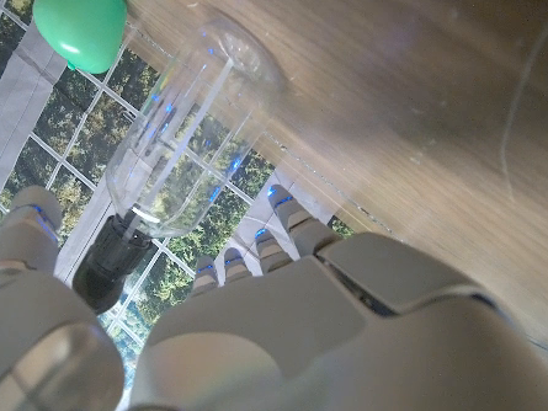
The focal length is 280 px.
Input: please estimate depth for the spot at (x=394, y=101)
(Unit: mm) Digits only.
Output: 111
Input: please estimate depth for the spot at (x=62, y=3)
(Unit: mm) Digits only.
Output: 203
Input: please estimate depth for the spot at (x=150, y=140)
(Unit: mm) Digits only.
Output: 140
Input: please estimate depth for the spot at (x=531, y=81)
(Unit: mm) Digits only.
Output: 72
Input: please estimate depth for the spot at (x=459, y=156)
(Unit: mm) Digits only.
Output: 115
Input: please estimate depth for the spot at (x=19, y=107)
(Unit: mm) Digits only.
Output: 616
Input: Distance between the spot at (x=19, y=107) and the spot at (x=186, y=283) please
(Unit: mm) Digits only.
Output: 605
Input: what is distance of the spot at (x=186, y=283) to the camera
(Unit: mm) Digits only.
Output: 595
